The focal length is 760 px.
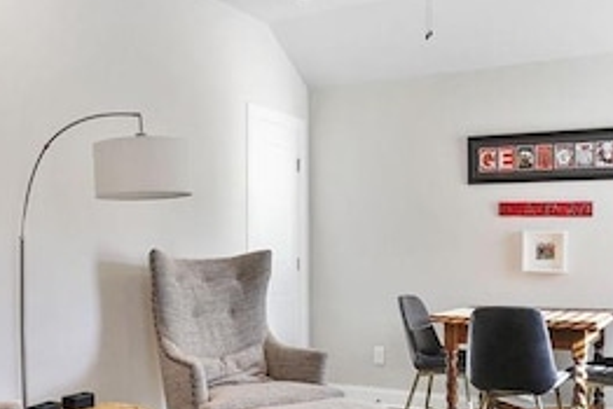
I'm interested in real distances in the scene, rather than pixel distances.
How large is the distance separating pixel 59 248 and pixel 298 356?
1327 mm

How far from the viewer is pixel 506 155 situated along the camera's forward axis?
5220 millimetres

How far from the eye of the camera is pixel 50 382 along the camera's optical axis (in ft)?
11.6

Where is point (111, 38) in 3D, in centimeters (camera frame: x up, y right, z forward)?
(86, -103, 405)

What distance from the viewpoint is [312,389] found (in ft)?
11.9

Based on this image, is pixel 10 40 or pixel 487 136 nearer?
pixel 10 40

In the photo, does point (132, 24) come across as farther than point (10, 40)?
Yes

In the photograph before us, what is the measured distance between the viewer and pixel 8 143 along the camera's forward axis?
341 cm

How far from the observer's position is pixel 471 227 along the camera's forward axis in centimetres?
533

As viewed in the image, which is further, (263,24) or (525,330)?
(263,24)

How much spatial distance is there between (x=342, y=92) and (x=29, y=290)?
124 inches

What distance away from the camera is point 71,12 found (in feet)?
12.5

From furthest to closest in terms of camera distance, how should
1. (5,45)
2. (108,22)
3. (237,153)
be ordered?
1. (237,153)
2. (108,22)
3. (5,45)

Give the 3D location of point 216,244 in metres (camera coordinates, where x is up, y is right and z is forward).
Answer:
(-0.26, -0.57, 4.75)

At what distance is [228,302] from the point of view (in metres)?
4.08

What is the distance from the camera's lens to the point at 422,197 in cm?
552

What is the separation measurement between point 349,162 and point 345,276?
87cm

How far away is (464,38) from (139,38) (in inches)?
85.2

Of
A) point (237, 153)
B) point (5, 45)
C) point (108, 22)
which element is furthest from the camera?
point (237, 153)

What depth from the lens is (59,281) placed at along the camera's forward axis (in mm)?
3624

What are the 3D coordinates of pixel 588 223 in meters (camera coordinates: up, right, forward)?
(-0.13, 1.82, 4.96)

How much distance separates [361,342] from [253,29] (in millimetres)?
2400

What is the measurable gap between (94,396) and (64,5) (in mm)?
1913
